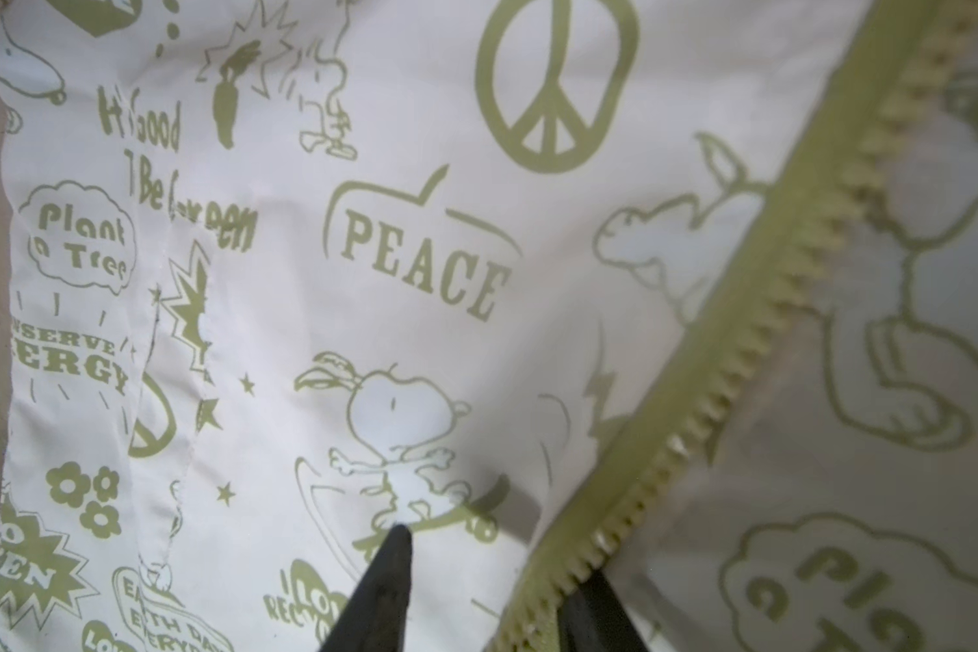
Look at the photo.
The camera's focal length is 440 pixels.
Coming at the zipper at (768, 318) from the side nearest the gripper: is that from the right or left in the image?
left
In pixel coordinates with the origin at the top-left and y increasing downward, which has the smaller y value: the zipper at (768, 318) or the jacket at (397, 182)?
the jacket
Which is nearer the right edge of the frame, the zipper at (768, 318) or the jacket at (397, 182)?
the zipper
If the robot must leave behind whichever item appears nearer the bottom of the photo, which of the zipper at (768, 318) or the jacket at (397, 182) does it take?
the jacket
